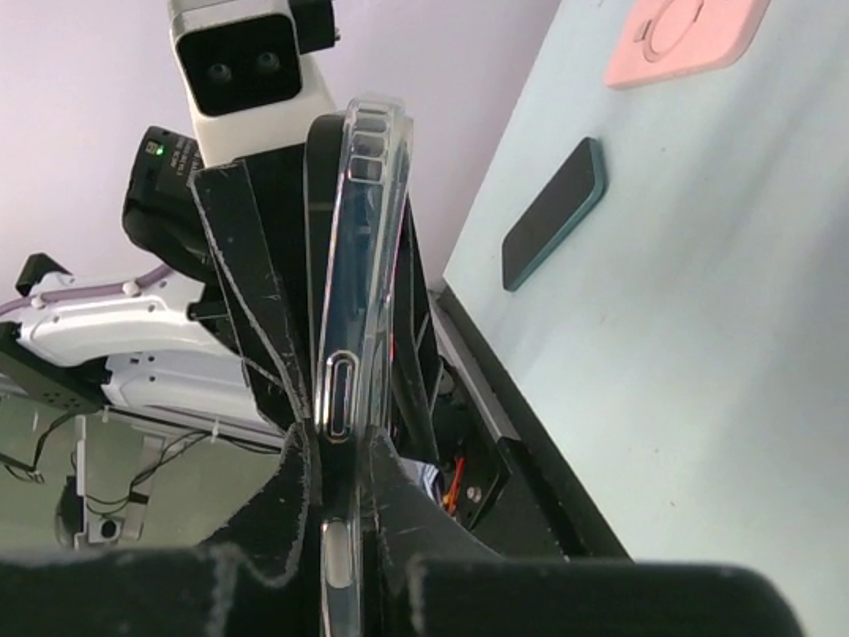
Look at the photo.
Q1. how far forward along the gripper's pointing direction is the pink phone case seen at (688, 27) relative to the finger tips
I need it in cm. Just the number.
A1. 36.3

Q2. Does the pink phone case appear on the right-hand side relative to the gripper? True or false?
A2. True

